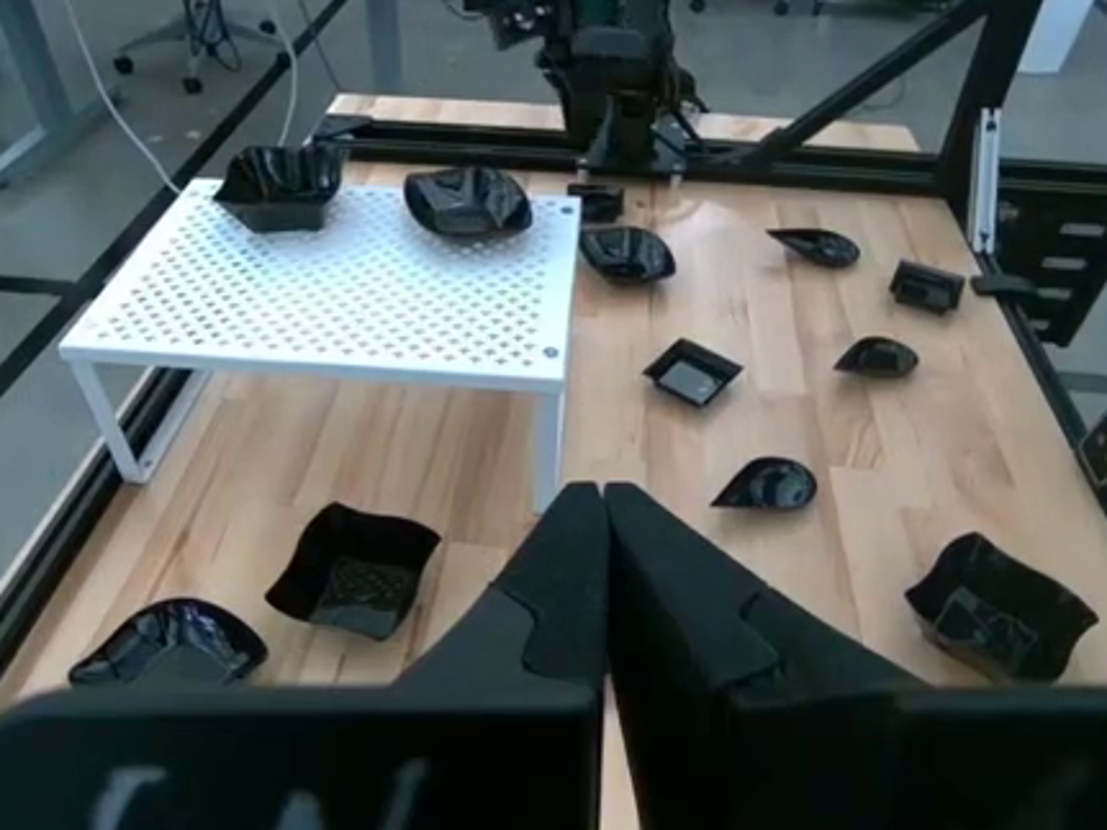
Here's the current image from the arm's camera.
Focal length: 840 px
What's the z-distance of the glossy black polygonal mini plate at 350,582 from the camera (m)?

About 0.530 m

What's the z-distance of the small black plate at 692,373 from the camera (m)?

About 0.700 m

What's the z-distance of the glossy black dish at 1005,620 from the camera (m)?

About 0.503 m

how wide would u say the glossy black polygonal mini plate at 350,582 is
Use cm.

About 8.2 cm

